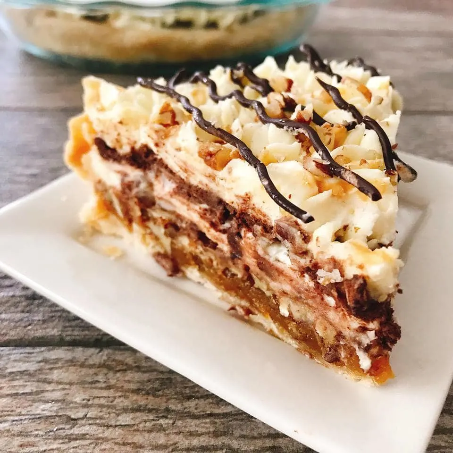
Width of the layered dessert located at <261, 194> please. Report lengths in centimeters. It measures about 7.8 cm.
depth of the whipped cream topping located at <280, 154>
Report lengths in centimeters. Depth: 20.4 cm.
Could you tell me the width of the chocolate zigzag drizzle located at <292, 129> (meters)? 0.003 m wide.
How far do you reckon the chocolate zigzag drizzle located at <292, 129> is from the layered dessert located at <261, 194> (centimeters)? ~2.4 cm
